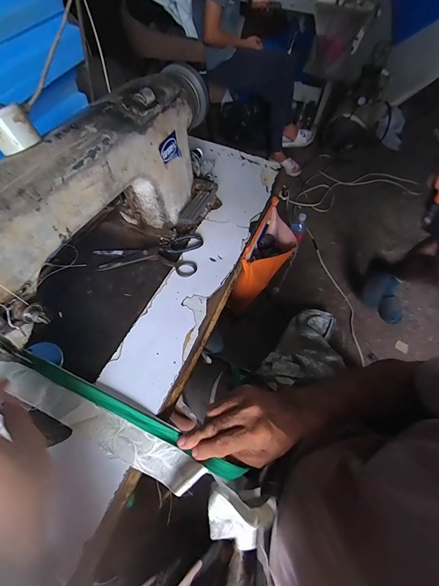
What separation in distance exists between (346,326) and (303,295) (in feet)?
0.822

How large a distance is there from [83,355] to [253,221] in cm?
38.6

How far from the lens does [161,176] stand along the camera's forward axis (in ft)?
1.358

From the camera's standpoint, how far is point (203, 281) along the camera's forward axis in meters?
0.468

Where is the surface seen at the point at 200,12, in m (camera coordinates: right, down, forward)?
(-0.088, -1.324, 1.296)

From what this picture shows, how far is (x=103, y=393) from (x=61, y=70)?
67.4 cm

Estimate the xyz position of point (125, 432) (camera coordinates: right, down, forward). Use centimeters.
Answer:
(-11.5, 17.1, 33.7)

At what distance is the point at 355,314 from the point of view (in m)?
1.348

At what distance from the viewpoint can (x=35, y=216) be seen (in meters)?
0.253

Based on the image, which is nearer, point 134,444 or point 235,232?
point 134,444

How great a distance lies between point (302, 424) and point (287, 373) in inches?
28.45

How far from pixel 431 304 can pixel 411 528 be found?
4.877 feet

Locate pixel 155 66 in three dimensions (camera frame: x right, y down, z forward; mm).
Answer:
(-331, -1169, 1421)

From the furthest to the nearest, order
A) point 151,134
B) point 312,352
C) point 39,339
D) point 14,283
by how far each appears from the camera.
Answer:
point 312,352 → point 39,339 → point 151,134 → point 14,283

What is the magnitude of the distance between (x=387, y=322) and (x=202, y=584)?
49.72 inches

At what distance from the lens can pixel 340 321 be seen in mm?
1293

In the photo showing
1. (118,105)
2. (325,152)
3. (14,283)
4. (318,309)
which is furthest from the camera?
(325,152)

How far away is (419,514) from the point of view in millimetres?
234

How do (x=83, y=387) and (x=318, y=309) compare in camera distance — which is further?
(x=318, y=309)

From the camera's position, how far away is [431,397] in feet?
1.098

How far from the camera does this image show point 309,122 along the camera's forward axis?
81.96 inches

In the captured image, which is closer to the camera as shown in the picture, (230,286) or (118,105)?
(118,105)

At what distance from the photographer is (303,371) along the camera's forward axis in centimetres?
106.9
